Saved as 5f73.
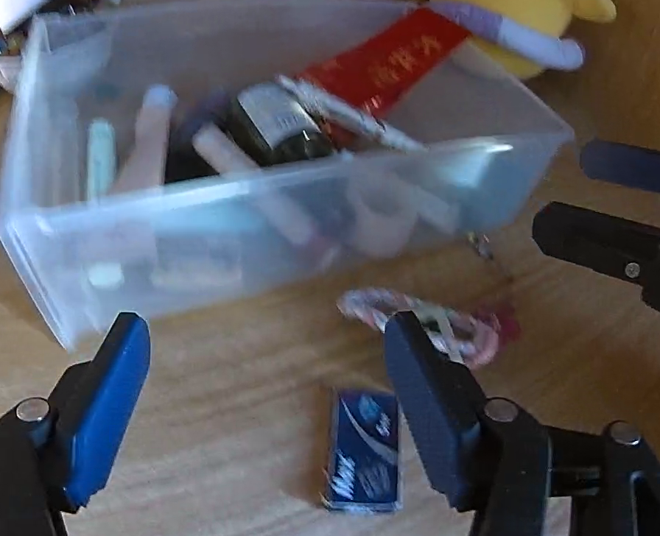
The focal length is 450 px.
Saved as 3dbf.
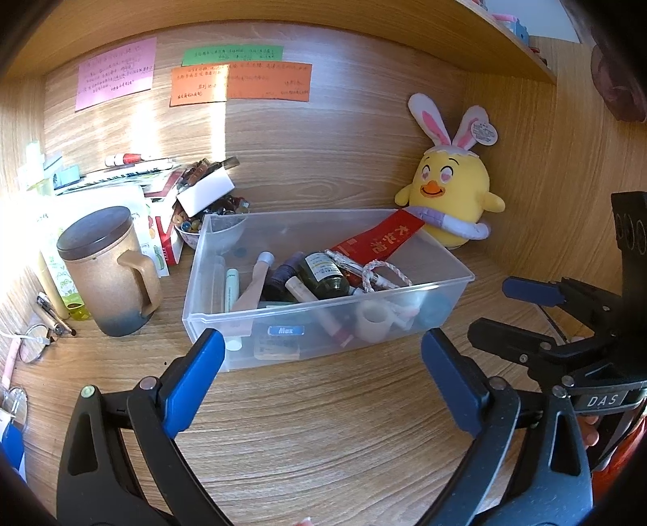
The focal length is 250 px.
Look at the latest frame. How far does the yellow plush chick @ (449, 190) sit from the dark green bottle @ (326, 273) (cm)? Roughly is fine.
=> I'd say 24 centimetres.
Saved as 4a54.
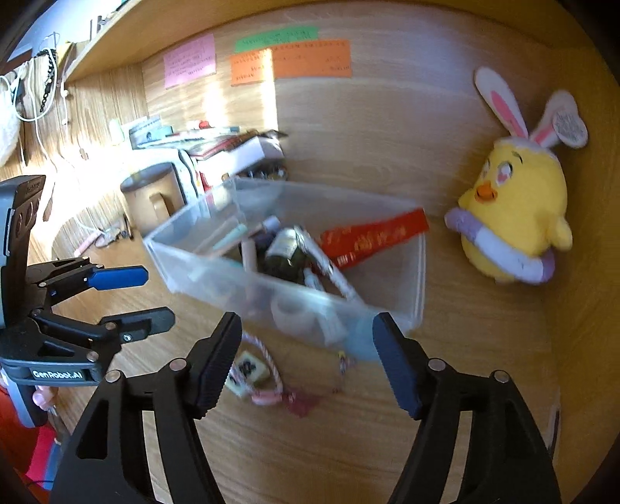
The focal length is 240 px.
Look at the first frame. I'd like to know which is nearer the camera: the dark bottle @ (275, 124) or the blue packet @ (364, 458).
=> The blue packet, by the look of it.
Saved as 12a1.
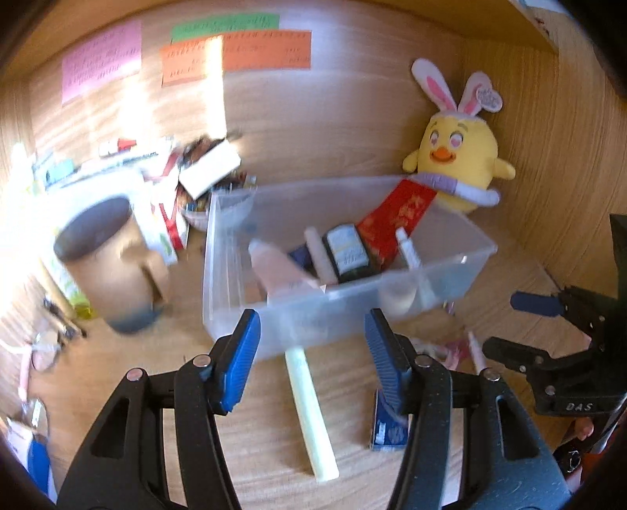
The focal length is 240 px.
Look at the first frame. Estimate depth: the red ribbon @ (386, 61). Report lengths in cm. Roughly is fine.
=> The camera is 26 centimetres from the red ribbon @ (386, 61).
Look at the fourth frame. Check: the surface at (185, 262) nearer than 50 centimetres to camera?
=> yep
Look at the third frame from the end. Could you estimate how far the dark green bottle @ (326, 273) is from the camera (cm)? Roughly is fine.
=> Depth: 25 centimetres.
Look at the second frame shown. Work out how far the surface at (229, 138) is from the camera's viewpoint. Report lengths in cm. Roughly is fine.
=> Approximately 32 centimetres.
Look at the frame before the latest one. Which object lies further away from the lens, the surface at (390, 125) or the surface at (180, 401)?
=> The surface at (390, 125) is further away.
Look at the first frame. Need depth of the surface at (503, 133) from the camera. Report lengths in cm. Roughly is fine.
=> It's about 24 centimetres away.
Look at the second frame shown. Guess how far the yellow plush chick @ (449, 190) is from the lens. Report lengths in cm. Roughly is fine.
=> Roughly 34 centimetres.
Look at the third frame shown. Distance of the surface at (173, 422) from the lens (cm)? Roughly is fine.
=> Its depth is about 5 centimetres.
